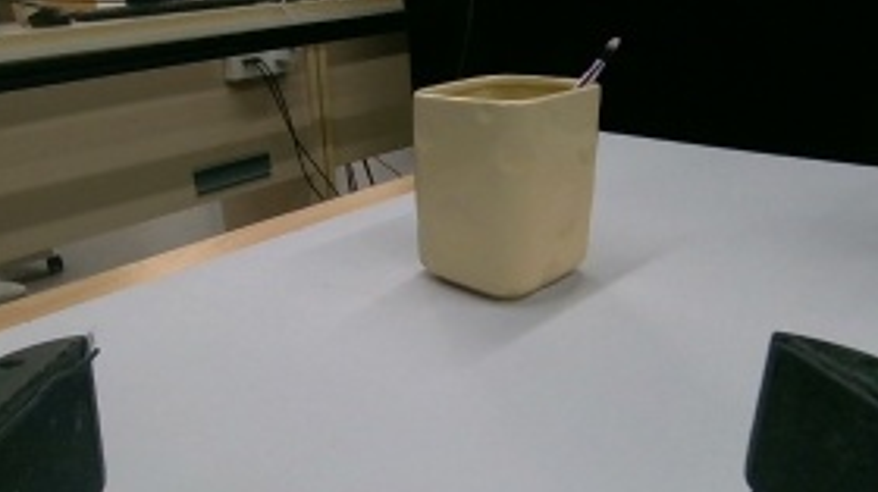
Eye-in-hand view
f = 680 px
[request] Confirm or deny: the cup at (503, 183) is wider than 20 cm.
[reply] no
